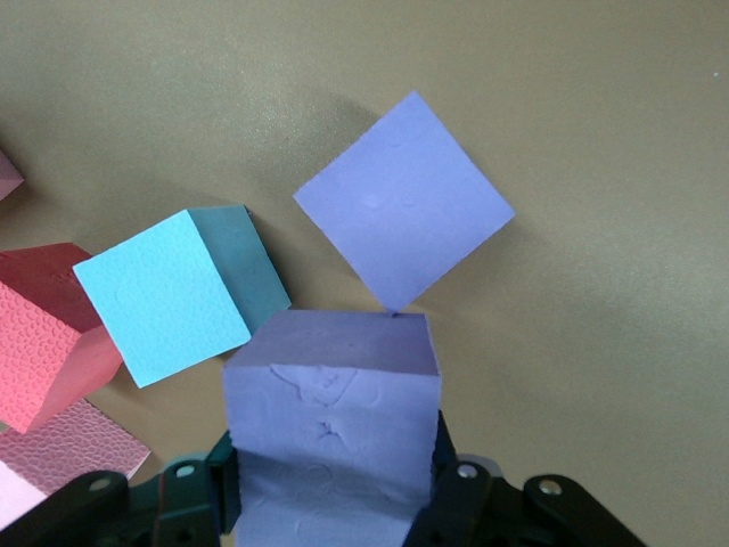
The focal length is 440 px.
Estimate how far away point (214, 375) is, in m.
0.254
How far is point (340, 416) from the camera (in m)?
0.121
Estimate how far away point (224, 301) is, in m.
0.181
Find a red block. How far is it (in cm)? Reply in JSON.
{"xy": [59, 356], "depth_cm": 19.2}
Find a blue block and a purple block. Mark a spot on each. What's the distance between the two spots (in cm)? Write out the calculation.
Blue block: at (180, 293), depth ≈ 18.2 cm
Purple block: at (333, 392), depth ≈ 12.0 cm
Difference in the image plane ≈ 7.3 cm
Depth difference = 18.2 - 12.0 = 6.2 cm
Distance = sqrt(difference in the image plane^2 + depth difference^2) = sqrt(7.3^2 + 6.2^2) = 9.6 cm
